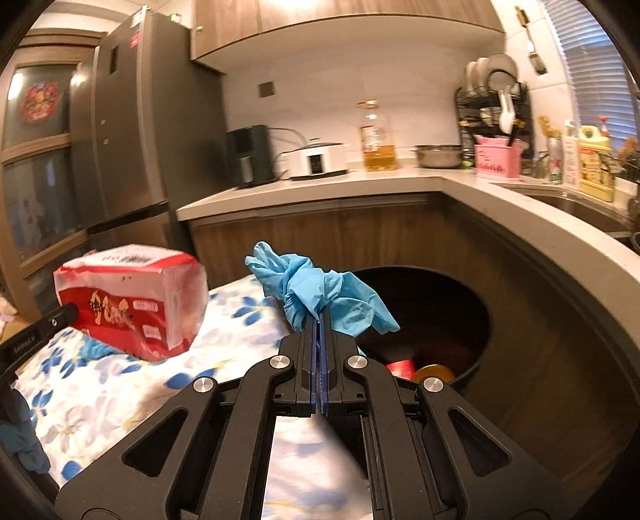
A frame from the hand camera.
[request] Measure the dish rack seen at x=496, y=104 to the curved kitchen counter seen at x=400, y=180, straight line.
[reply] I get 24.3 in.
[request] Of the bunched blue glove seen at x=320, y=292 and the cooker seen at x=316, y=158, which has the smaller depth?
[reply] Should be the bunched blue glove.
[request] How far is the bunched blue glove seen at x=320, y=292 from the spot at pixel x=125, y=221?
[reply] About 41.4 in.
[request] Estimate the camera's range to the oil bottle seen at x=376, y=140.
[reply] It's 37.9 in away.
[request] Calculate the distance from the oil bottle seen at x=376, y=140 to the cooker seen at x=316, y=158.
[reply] Straight line: 11.2 in.
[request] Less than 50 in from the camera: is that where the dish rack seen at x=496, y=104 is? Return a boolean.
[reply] true
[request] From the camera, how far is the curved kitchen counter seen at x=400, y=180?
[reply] Estimated at 27.4 in.
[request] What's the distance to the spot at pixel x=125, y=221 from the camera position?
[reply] I'd say 30.7 in.
